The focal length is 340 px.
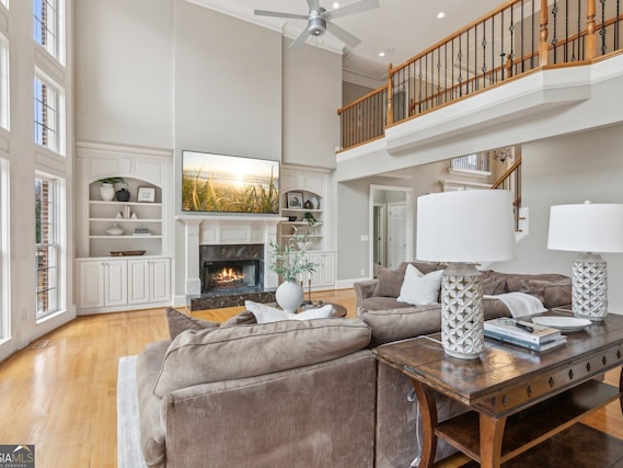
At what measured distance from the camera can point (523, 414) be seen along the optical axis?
1.68 m

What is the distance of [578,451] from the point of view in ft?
5.87

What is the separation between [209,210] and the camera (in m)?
5.91

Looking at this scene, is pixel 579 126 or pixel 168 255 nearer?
pixel 579 126

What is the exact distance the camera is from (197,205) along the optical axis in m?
5.78

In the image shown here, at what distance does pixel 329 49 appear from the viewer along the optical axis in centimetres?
716

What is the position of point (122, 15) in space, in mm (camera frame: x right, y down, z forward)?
(-2962, -3408, 5305)

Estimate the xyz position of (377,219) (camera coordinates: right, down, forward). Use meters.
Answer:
(1.93, -0.42, 9.85)

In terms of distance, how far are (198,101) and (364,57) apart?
4001mm

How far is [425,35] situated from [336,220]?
13.8 feet

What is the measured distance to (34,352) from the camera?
3.61m

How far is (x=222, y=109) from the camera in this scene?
5999mm

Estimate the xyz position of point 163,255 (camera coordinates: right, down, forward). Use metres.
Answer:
(-2.46, 0.37, 5.65)

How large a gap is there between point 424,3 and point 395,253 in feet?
18.7

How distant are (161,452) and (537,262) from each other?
17.3 feet

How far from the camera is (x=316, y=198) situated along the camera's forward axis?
7.56 metres

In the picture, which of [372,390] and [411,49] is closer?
[372,390]

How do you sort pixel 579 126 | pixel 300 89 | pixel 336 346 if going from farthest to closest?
pixel 300 89, pixel 579 126, pixel 336 346

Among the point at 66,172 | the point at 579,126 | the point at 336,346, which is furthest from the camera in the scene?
the point at 66,172

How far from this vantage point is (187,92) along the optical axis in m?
5.71

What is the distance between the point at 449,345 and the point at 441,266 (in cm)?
299

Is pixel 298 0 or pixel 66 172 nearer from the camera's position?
pixel 66 172

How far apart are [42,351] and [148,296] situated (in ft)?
6.26
